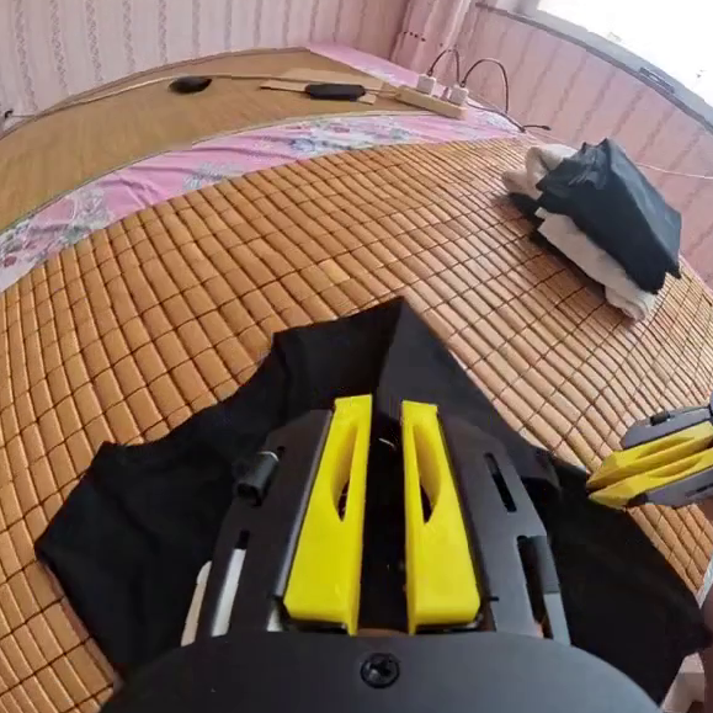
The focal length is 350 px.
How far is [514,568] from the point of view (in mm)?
59

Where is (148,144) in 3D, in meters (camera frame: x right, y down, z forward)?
(-0.382, -0.391, 0.509)

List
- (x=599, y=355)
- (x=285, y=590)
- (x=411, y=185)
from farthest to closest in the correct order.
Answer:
(x=411, y=185) → (x=599, y=355) → (x=285, y=590)

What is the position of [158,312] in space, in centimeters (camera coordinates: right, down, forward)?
(-19.7, -4.8, 31.6)

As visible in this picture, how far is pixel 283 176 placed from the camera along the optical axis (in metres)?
0.474

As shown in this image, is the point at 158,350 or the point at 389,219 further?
the point at 389,219

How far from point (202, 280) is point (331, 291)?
0.137 m

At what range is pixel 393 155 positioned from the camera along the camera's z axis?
0.563 meters

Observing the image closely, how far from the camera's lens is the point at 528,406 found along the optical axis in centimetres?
31.6

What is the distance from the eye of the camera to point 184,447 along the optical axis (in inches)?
9.63

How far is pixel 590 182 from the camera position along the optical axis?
1.234 feet

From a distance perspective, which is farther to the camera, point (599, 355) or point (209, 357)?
point (599, 355)

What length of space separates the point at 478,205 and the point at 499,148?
33.6 centimetres

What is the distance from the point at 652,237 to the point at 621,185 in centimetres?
8.3

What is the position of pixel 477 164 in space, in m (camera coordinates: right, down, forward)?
(0.227, -0.387, 0.610)

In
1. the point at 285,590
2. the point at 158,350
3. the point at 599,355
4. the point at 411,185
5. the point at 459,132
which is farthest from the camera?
the point at 459,132

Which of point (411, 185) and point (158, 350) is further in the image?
point (411, 185)

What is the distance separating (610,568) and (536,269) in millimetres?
390

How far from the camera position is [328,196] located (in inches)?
18.07

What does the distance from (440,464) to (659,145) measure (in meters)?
1.482

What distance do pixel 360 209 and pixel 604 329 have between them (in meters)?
0.374

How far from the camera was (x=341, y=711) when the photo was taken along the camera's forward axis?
0.112ft

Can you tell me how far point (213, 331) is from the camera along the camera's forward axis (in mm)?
313
